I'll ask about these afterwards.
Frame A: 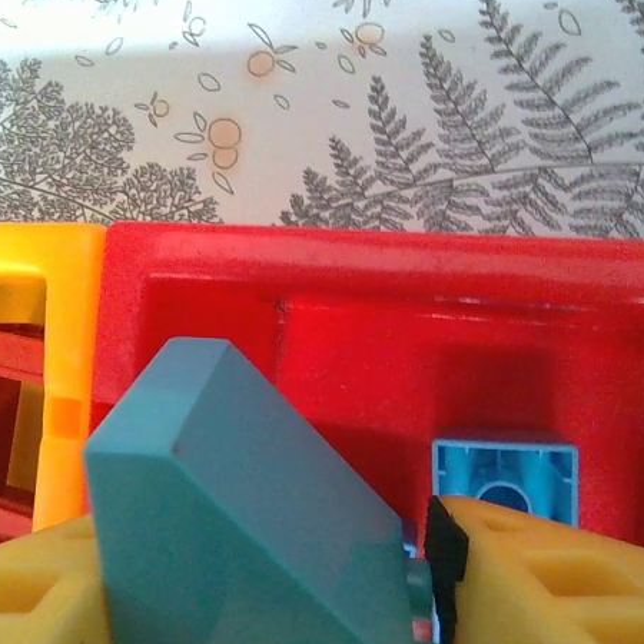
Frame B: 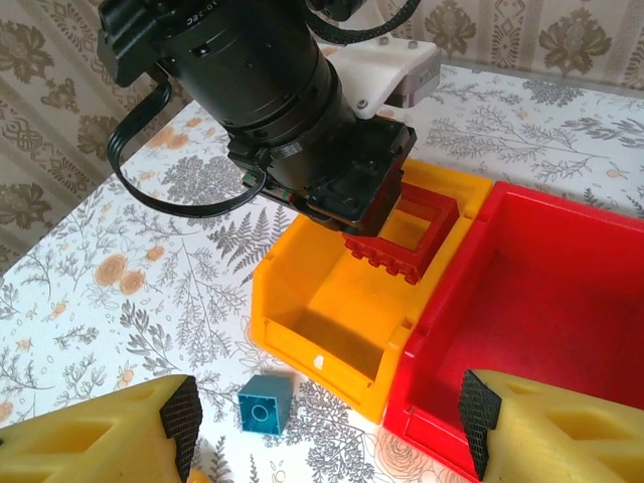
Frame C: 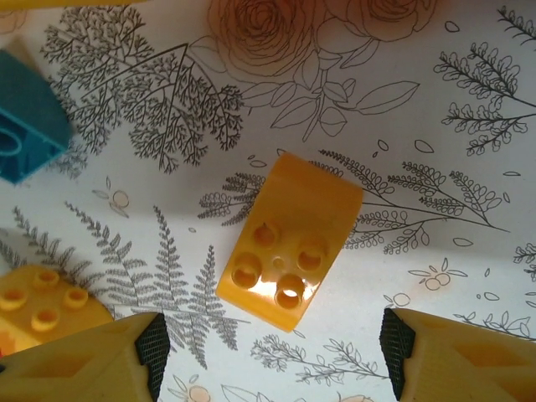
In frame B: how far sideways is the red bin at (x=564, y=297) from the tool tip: Right: 18.0 centimetres.
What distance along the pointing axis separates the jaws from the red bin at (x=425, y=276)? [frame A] Approx. 0.8 centimetres.
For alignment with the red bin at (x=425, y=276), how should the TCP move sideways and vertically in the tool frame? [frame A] Right: 1.9 centimetres, up: 4.1 centimetres.
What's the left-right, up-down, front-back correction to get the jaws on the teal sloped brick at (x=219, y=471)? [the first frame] Left: 0.9 centimetres, up: 2.6 centimetres, back: 1.7 centimetres.
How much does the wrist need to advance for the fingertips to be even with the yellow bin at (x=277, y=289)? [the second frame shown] Approx. 18.9 centimetres.
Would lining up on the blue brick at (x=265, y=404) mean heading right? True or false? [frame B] False.
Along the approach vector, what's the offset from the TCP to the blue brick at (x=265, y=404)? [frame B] Approx. 14.1 centimetres.
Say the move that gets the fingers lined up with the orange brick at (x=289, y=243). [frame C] Right: 0.5 centimetres, up: 1.4 centimetres.
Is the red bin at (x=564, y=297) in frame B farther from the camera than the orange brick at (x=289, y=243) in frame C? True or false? True.
